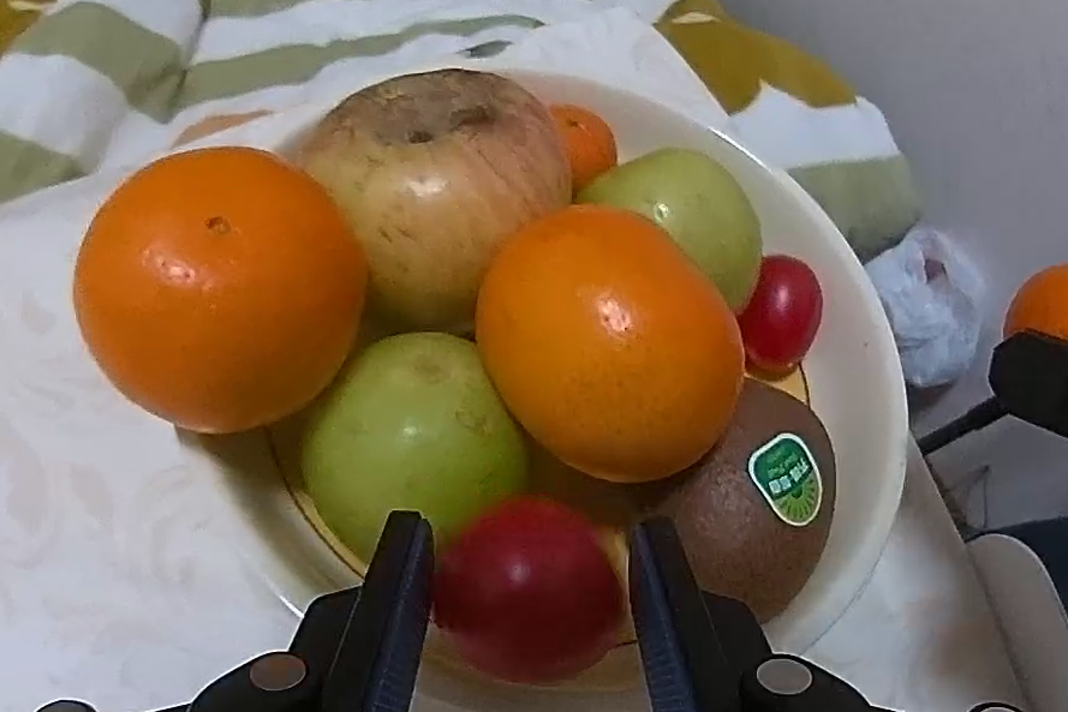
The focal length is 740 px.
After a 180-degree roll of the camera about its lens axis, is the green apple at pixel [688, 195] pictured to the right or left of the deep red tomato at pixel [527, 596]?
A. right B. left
B. left
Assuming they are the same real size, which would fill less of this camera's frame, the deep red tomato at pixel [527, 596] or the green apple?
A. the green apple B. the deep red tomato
A. the green apple
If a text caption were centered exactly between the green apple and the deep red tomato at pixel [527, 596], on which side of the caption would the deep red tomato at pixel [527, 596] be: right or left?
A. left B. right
A. left
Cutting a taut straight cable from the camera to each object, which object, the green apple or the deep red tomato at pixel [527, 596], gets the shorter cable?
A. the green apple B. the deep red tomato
B. the deep red tomato
